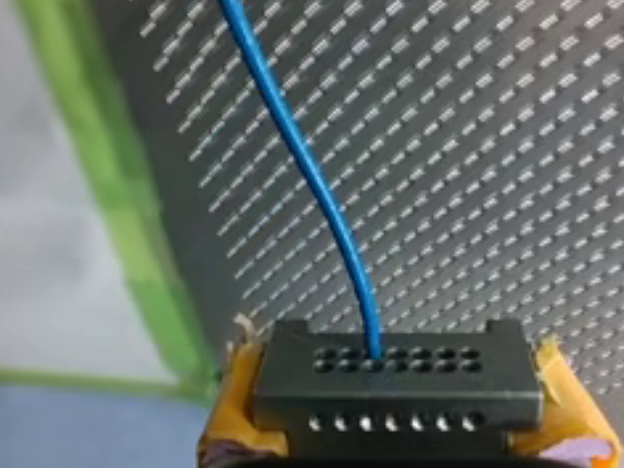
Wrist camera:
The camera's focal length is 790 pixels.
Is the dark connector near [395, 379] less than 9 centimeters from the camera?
No
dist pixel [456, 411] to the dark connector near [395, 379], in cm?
~1.1 centimeters
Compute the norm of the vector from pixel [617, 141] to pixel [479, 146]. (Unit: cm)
~7.1 centimeters
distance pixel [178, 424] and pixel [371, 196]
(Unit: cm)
~34.3 centimeters
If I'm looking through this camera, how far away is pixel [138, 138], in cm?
~47.5 centimeters
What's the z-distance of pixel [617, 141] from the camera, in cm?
~40.1 centimeters
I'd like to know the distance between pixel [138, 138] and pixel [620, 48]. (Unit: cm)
~26.9 centimeters
